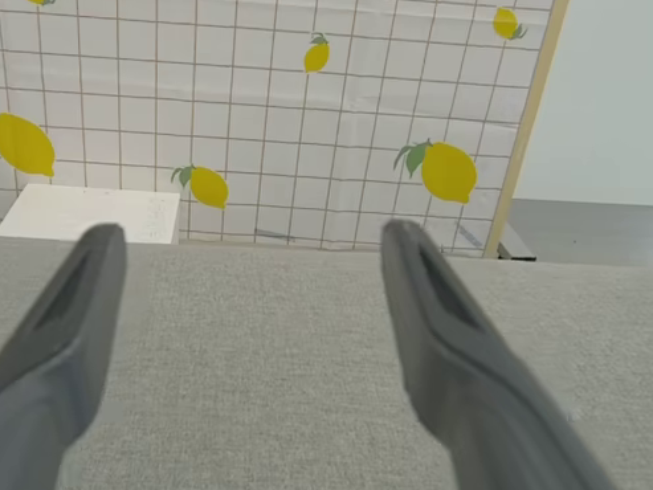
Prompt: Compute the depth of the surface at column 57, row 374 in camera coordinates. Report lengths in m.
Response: Roughly 0.074m.

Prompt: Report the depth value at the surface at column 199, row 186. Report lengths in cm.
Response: Roughly 89.2cm.

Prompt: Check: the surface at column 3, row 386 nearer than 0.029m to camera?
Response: No.

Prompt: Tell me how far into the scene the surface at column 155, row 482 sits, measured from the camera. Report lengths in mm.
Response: Roughly 238mm.

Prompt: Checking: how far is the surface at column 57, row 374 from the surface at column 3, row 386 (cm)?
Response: Roughly 0.6cm.

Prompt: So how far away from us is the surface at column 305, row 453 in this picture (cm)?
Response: Roughly 26.2cm.

